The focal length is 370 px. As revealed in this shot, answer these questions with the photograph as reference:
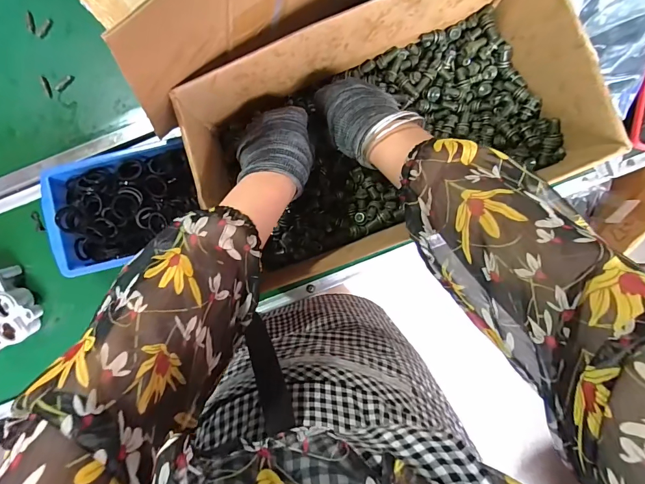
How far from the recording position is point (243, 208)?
31.7 cm

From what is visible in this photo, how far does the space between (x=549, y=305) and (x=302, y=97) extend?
35.7cm

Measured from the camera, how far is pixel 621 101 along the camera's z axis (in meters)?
0.497

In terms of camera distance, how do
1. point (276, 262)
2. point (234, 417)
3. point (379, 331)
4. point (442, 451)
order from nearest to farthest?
point (442, 451)
point (234, 417)
point (276, 262)
point (379, 331)

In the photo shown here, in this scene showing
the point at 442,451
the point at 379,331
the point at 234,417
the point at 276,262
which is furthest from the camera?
the point at 379,331

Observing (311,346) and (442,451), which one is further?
(311,346)

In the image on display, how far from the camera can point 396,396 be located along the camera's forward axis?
0.364m

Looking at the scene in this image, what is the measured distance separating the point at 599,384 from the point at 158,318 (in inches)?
9.63

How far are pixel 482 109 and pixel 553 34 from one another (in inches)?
3.77

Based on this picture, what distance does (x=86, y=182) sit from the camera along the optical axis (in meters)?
0.422

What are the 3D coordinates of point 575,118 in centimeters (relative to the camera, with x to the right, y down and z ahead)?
(26.2, -13.0, 39.9)

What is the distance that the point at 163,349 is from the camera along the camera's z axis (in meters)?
0.218

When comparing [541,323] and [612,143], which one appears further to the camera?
[612,143]

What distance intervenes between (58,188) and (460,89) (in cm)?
50.9

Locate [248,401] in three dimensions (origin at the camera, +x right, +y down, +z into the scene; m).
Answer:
(-0.070, 0.148, 0.347)

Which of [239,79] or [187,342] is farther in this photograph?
[239,79]

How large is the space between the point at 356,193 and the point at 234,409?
26.7 centimetres

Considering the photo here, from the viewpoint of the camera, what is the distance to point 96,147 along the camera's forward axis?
1.533 ft

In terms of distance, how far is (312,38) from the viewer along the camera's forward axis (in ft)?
1.152

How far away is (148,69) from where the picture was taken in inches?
10.96

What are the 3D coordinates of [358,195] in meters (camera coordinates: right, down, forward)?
(0.041, -0.057, 0.445)

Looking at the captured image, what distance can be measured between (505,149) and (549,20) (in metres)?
0.132

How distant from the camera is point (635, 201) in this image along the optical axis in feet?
2.897
